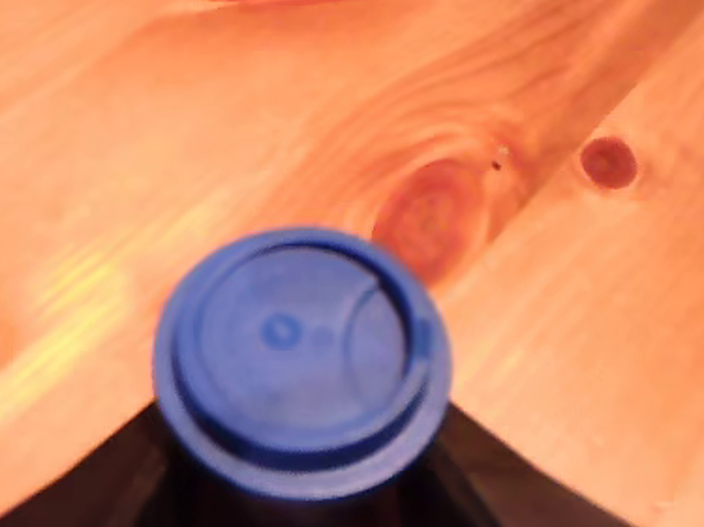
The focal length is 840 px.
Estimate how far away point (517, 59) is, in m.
0.188
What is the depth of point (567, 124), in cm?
17.6
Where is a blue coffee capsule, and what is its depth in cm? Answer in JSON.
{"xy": [305, 364], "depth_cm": 9.4}
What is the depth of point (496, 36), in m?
0.192
